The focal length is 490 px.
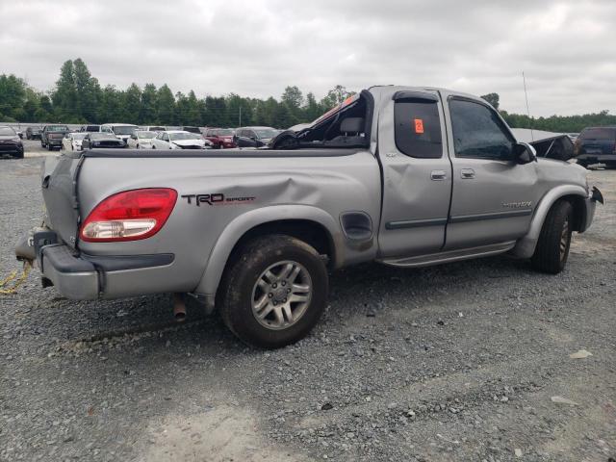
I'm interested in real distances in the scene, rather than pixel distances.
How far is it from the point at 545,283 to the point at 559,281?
0.19 meters

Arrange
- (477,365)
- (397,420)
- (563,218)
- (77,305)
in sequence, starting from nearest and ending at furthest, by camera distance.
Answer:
(397,420) < (477,365) < (77,305) < (563,218)

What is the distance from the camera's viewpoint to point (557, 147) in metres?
5.38

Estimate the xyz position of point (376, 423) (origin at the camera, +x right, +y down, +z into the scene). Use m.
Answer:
(0.37, 1.03, 2.61)

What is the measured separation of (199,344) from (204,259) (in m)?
0.84

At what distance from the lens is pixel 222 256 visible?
3.07m

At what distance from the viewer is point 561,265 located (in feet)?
17.2

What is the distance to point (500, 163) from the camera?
4.57m

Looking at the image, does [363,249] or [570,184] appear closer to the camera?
[363,249]

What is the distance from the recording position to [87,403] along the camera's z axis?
2783 mm

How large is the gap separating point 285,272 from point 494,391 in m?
1.50

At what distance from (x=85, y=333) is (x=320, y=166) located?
85.5 inches

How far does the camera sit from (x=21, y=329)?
3721 millimetres

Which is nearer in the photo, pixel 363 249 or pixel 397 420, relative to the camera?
pixel 397 420

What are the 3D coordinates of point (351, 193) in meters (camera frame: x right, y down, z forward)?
(0.33, -0.28, 3.62)

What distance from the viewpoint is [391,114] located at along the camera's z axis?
4047 millimetres

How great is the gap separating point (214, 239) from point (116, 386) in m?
1.07

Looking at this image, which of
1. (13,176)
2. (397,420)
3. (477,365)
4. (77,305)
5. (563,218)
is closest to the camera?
(397,420)

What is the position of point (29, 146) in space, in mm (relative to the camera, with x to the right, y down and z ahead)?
(-21979, -6643, 38375)

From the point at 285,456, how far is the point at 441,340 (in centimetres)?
168

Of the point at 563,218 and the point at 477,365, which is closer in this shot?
the point at 477,365

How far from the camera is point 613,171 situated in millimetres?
18234

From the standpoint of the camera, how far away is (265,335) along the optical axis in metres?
3.30
